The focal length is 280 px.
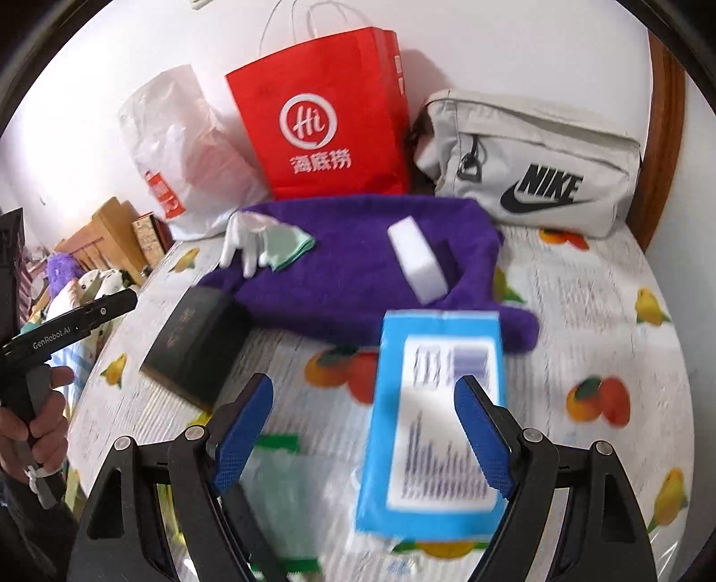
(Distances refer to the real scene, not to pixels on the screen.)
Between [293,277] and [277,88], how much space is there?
0.268 meters

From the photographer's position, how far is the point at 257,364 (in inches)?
10.67

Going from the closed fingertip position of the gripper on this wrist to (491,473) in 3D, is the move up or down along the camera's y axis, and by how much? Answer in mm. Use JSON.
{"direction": "down", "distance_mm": 19}

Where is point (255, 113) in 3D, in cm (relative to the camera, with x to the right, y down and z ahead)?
(-16.0, -28.1, 31.1)

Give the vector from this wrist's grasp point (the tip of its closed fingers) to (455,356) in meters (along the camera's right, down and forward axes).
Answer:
(0.060, -0.002, 0.046)

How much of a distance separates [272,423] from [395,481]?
139 millimetres

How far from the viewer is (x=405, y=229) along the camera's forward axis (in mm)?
274

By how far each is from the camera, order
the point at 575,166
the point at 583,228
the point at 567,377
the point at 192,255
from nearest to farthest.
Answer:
the point at 567,377, the point at 575,166, the point at 583,228, the point at 192,255

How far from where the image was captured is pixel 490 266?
0.837ft

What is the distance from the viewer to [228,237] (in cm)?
33.1

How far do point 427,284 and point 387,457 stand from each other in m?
0.158

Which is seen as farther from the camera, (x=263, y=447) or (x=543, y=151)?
(x=543, y=151)

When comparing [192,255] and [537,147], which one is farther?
[192,255]

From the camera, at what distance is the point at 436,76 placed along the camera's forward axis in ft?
1.026

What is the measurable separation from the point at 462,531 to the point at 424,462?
52mm

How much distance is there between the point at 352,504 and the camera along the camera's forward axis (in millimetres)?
173

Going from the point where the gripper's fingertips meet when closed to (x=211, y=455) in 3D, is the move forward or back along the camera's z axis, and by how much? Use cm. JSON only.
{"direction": "back", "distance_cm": 6.7}

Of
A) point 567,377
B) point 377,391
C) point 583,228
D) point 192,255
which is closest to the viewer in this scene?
point 377,391

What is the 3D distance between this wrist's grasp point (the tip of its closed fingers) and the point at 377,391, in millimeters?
50

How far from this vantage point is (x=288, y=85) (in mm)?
268

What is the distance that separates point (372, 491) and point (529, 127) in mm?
400

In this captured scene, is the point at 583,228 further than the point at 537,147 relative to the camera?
Yes

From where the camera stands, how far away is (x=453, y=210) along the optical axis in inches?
13.10

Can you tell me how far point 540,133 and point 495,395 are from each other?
0.317 meters

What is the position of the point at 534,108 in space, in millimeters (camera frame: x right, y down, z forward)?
(219, -253, 236)

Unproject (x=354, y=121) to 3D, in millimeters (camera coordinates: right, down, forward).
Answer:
(-12, -236, 299)

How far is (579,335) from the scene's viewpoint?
0.220m
